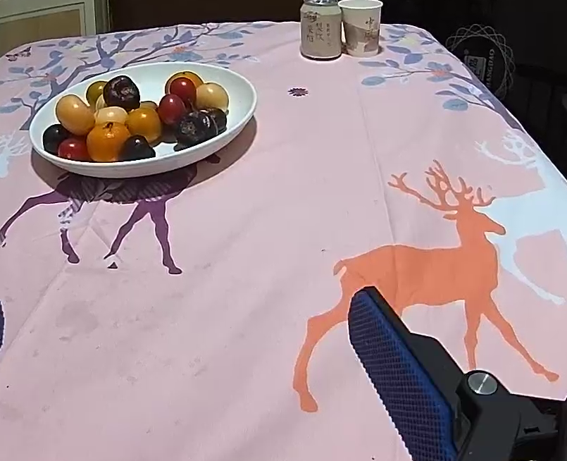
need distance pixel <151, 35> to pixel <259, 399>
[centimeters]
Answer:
71.9 centimeters
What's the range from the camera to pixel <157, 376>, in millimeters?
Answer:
249 millimeters
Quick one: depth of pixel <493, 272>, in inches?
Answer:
12.4 inches
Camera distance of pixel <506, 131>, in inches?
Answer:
18.2 inches
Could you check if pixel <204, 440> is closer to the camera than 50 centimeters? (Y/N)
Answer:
Y
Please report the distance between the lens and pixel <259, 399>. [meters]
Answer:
0.240 meters
